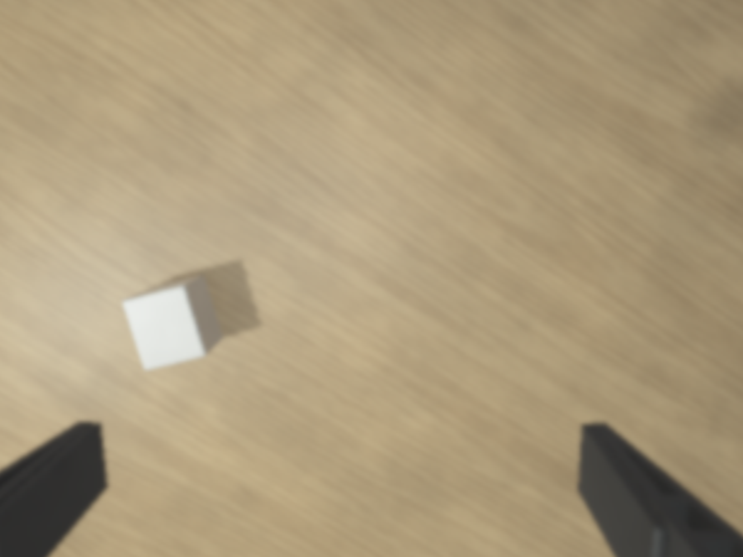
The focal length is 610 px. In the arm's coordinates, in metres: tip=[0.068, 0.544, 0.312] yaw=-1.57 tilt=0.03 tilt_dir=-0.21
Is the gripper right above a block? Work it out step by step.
Block: pixel (174, 323)
Spot straight below the gripper: (369, 274)
Offset right in the image ~ -0.095 m
Offset up in the image ~ -0.018 m
Image right, in the arm's axes = (cos(yaw), sin(yaw)) = (cos(-1.57), sin(-1.57)) = (0.001, -1.000)
Image up, in the arm's axes = (-sin(yaw), cos(yaw)) = (1.000, 0.001)
Move = offset right * image right + offset up * image up = -0.095 * (0.001, -1.000) + (-0.018) * (1.000, 0.001) = (-0.018, 0.095) m
Goal = tip + move = (0.068, 0.544) + (-0.018, 0.095) = (0.050, 0.639) m
Distance to move = sqrt((-0.018)**2 + 0.095**2) = 0.097 m
Lined up (within 0.02 m)? 0.097 >= 0.02, so no
